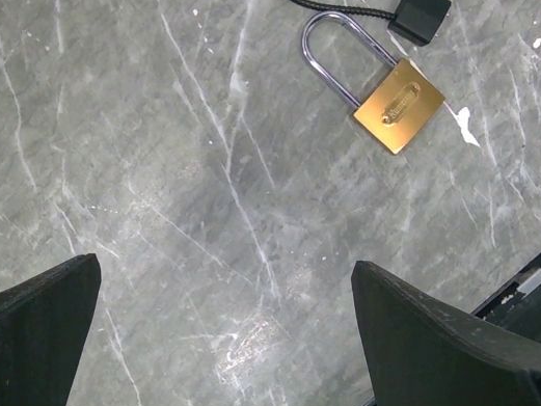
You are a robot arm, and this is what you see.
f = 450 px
Hey, how wide's the brass padlock seen at (398, 109)? Round it.
=> approx. 5 cm
How far does the brass padlock seen at (398, 109) extend at its longest? Round it.
=> approx. 12 cm
